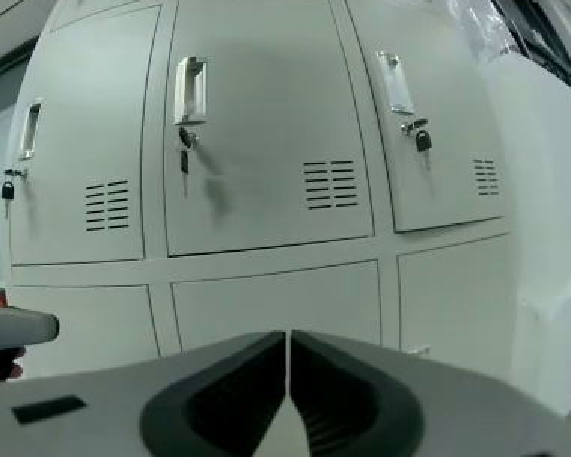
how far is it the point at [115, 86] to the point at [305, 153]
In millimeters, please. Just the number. 294
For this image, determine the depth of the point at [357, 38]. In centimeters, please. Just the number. 29.4
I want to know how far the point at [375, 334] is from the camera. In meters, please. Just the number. 0.282
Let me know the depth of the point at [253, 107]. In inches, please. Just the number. 10.7
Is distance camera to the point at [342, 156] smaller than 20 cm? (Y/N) N.
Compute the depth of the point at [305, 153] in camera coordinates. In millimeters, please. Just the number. 277
